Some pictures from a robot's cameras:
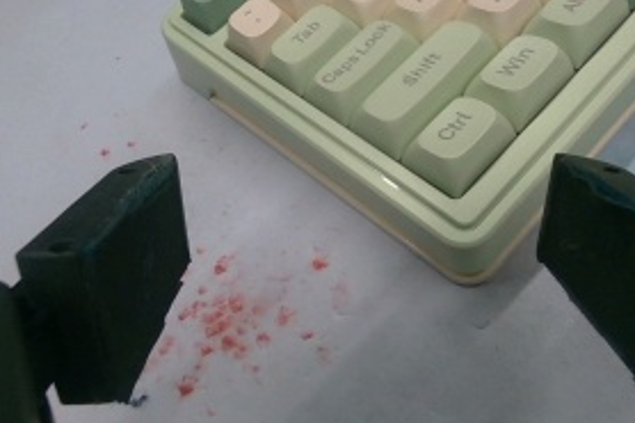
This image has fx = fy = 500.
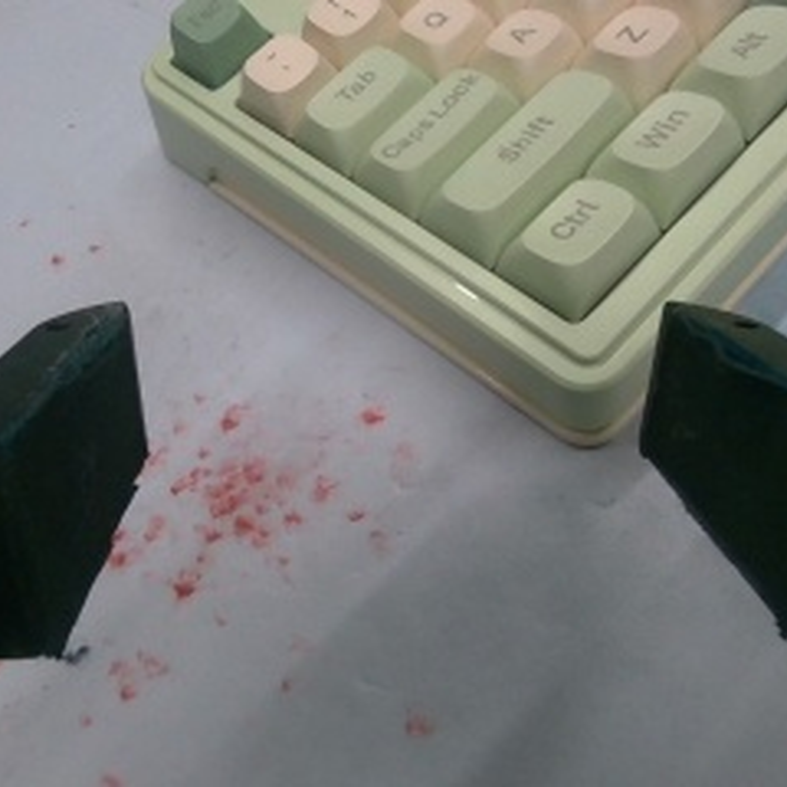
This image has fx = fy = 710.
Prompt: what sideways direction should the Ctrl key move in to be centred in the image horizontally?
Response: left

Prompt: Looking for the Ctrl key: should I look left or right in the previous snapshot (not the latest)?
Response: right

